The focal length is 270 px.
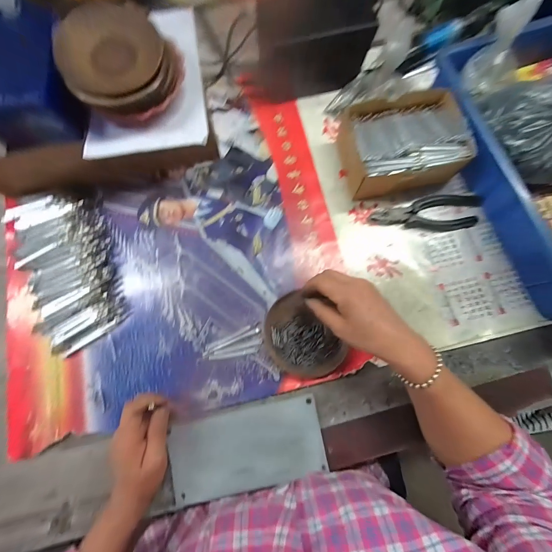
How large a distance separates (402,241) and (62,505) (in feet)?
1.92

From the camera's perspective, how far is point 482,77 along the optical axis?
0.40 m

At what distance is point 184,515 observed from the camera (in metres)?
0.37

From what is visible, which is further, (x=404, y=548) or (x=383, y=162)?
(x=383, y=162)

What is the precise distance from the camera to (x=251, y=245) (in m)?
0.42

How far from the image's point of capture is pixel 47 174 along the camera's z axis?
0.40m

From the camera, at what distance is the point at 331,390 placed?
1.228 feet

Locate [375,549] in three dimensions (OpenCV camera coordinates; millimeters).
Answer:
(81, 224, 222)

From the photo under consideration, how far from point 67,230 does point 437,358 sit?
0.52 m

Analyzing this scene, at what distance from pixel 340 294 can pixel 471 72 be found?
40.5cm

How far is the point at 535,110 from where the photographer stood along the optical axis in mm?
364

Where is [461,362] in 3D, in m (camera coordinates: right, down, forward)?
(0.261, 0.122, 0.381)

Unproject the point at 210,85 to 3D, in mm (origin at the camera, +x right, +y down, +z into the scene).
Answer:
(-115, -334, 473)

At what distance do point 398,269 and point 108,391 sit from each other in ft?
1.49

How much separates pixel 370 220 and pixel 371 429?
30.0 cm

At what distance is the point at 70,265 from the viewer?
15.37 inches

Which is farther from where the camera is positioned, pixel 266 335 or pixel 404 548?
pixel 266 335

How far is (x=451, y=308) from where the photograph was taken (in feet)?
1.30

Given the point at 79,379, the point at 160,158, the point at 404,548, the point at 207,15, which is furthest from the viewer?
the point at 207,15

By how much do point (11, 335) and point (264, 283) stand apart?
372 millimetres

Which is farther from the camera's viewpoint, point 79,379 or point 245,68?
point 245,68

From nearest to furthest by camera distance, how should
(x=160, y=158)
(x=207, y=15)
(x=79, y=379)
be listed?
(x=79, y=379) → (x=160, y=158) → (x=207, y=15)

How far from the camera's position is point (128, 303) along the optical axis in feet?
1.32
